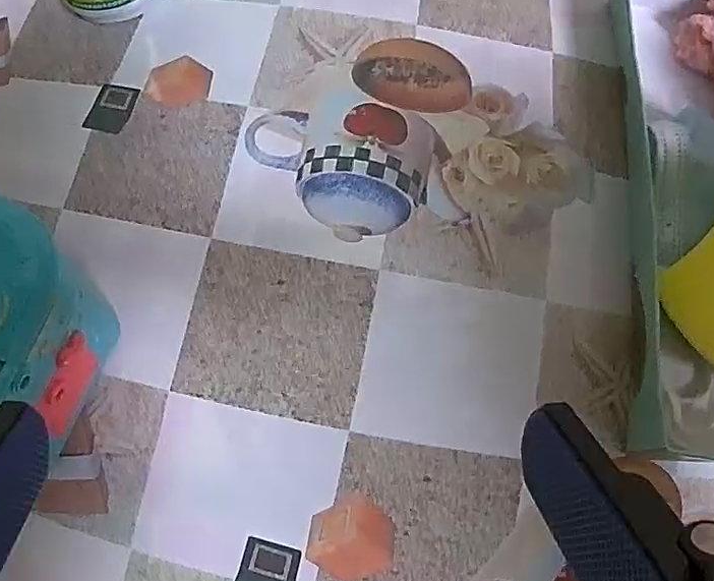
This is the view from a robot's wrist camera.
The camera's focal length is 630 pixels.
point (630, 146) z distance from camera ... 25.0 centimeters
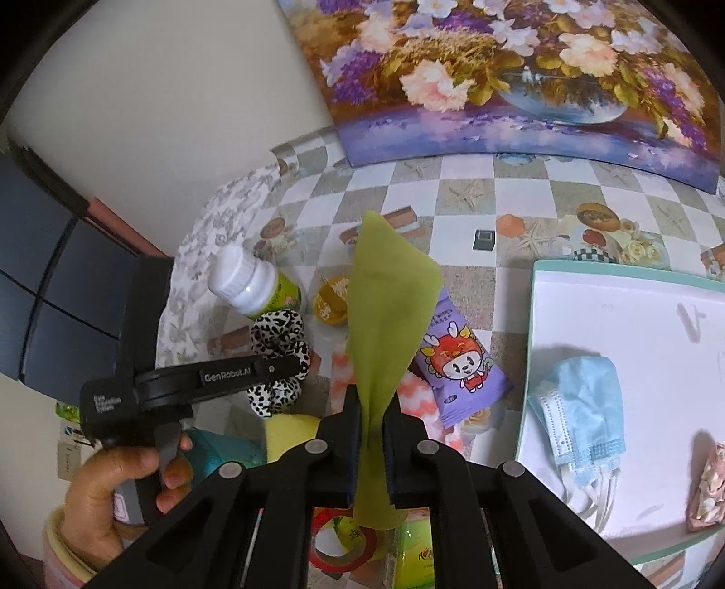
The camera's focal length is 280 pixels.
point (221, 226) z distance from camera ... 49.2 centimeters
